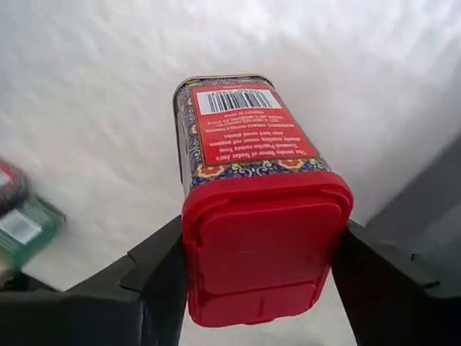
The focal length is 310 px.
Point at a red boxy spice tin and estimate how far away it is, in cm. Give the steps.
Pixel: (268, 205)
Endpoints: (184, 203), (350, 191)
Apparent span = sqrt((350 - 184)^2 + (203 - 191)^2) = 166 px
Real span: about 4.2 cm
Distance = focal length * real span / apparent span = 310 * 4.2 / 166 = 7.8 cm
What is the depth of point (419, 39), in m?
0.197
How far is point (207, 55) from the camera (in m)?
0.224
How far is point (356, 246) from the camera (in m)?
0.083
